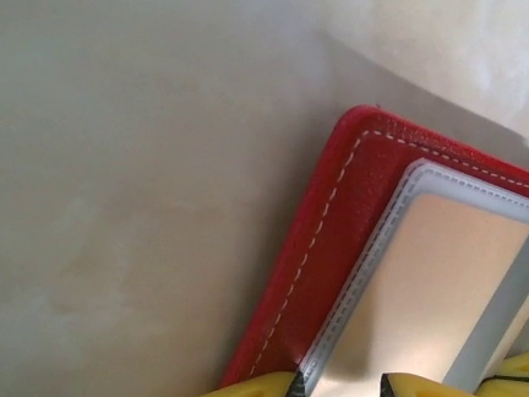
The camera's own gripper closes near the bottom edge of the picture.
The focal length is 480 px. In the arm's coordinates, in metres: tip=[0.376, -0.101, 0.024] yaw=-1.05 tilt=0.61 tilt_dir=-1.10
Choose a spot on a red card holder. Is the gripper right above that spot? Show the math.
Red card holder: at (371, 147)
Where the gripper would land: (332, 384)
Error right in the image: about 0.006 m
Error up in the image: about 0.049 m
Image right, in the arm's axes = (cos(yaw), sin(yaw)) = (cos(-1.05), sin(-1.05)) = (0.498, -0.867)
Image up, in the arm's axes = (-sin(yaw), cos(yaw)) = (0.867, 0.498)
Move = error right * image right + error up * image up = 0.006 * (0.498, -0.867) + 0.049 * (0.867, 0.498) = (0.045, 0.019) m
New position = tip + move = (0.376, -0.101) + (0.045, 0.019) = (0.421, -0.082) m
Length of the move = sqrt(0.045^2 + 0.019^2) = 0.049 m
Lined up (within 0.02 m)? 0.049 >= 0.02, so no
